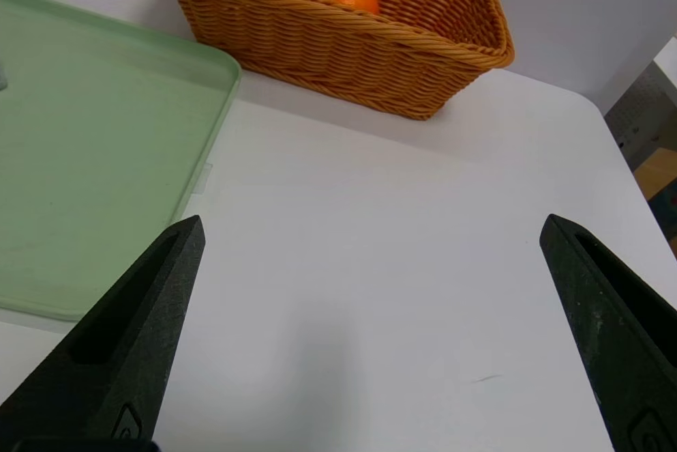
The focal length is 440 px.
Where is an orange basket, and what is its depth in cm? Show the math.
Location: (391, 60)
Edges: (238, 60), (511, 60)
Apparent size = 511 - 238 = 273 px
Physical size: about 22.8 cm
Depth = focal length * physical size / apparent size = 440 * 22.8 / 273 = 36.7 cm
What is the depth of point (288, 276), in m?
0.272
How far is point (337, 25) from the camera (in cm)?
32.3
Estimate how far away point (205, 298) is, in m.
0.248
